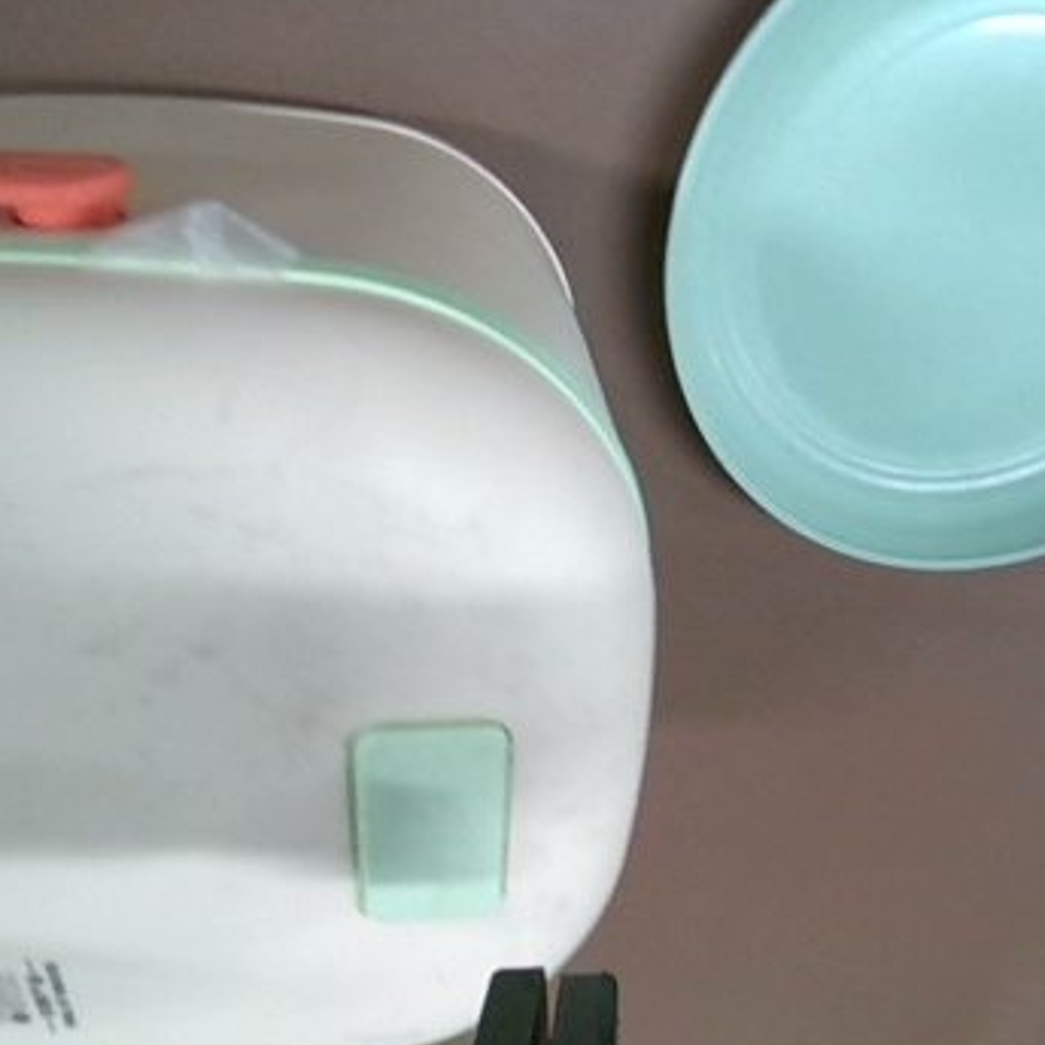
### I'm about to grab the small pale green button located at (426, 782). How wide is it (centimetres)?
around 2.5 cm

